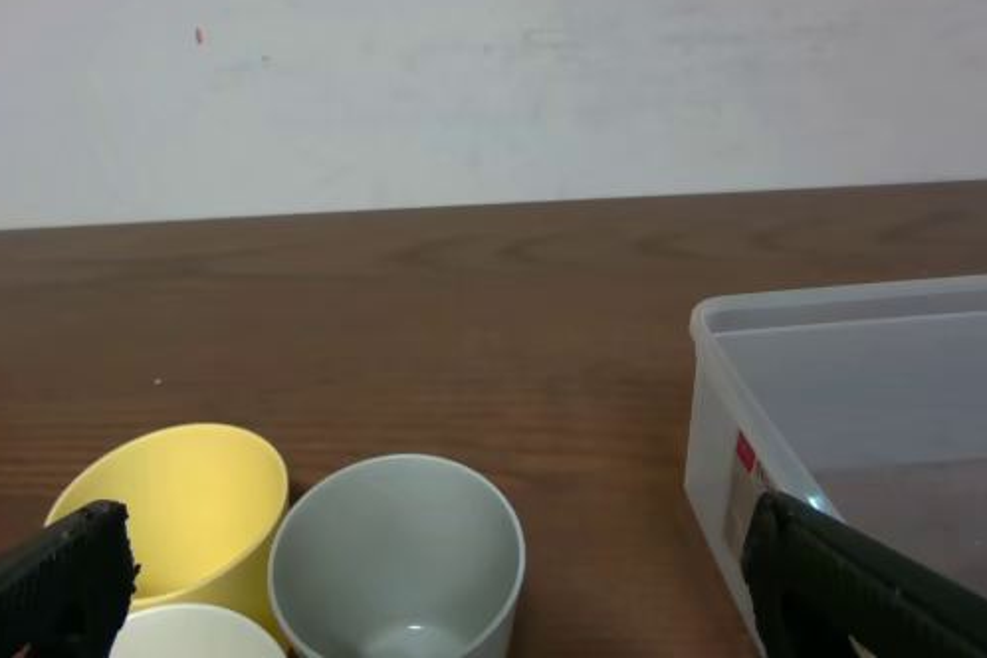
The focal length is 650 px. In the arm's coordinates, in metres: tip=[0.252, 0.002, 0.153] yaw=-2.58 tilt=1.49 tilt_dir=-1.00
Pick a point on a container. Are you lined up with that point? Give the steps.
Container: at (877, 383)
Going straight down, the gripper lands: below the image
Gap right in the image ≈ 0.201 m
Gap up in the image ≈ 0.168 m
Image right, in the arm's axes = (cos(yaw), sin(yaw)) = (cos(-2.58), sin(-2.58)) = (-0.846, -0.533)
Image up, in the arm's axes = (-sin(yaw), cos(yaw)) = (0.533, -0.846)
Move = gap right * image right + gap up * image up = 0.201 * (-0.846, -0.533) + 0.168 * (0.533, -0.846) = (-0.081, -0.249) m
New position = tip + move = (0.252, 0.002) + (-0.081, -0.249) = (0.171, -0.247) m
Distance to move = sqrt((-0.081)^2 + (-0.249)^2) = 0.262 m
Lined up (within 0.02 m)? 0.262 >= 0.02, so no
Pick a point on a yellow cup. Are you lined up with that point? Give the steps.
Yellow cup: at (197, 476)
Going straight down, the gripper lands: below the image
Gap right in the image ≈ -0.095 m
Gap up in the image ≈ 0.116 m
Image right, in the arm's axes = (cos(yaw), sin(yaw)) = (cos(-2.58), sin(-2.58)) = (-0.846, -0.533)
Image up, in the arm's axes = (-sin(yaw), cos(yaw)) = (0.533, -0.846)
Move = gap right * image right + gap up * image up = -0.095 * (-0.846, -0.533) + 0.116 * (0.533, -0.846) = (0.142, -0.048) m
New position = tip + move = (0.252, 0.002) + (0.142, -0.048) = (0.394, -0.046) m
Distance to move = sqrt(0.142^2 + (-0.048)^2) = 0.150 m
Lined up (within 0.02 m)? 0.150 >= 0.02, so no
